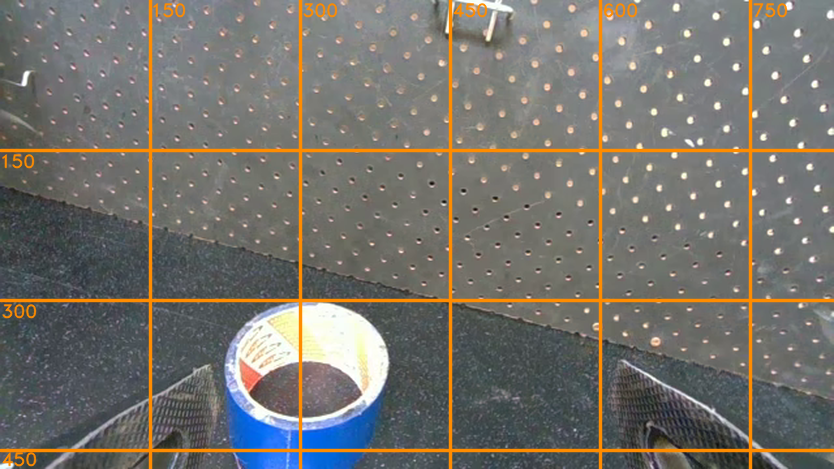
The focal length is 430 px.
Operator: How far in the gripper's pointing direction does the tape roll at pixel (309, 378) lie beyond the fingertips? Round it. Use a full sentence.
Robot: To be level with the tape roll at pixel (309, 378), the gripper must still advance 13 cm.
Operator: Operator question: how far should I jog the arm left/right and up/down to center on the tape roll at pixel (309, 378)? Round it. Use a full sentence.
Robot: Depth aside, aligning with the tape roll at pixel (309, 378) needs a move of 7 cm left and 14 cm down.
